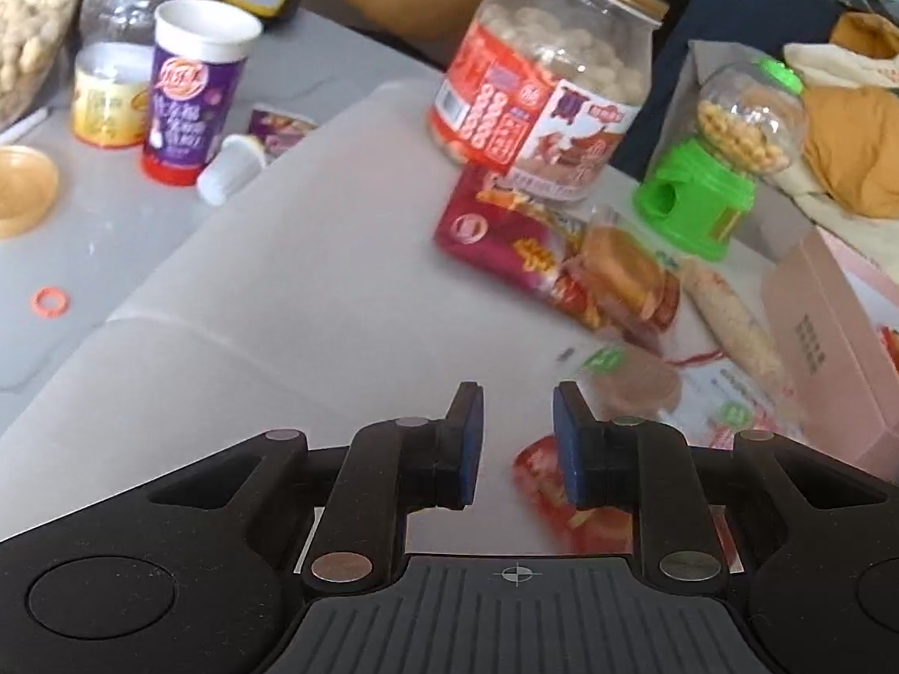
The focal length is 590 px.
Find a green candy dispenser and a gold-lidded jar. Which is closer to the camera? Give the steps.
Green candy dispenser: pixel (718, 158), depth ≈ 39.6 cm
Gold-lidded jar: pixel (552, 71), depth ≈ 31.1 cm
Compare the depths: 31.1 < 39.6
Closer: gold-lidded jar
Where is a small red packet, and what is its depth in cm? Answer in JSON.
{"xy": [548, 500], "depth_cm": 18.2}
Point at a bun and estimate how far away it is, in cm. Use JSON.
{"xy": [627, 271], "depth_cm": 28.1}
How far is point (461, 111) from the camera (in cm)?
33.8
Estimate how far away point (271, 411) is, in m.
0.164
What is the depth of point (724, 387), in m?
0.263
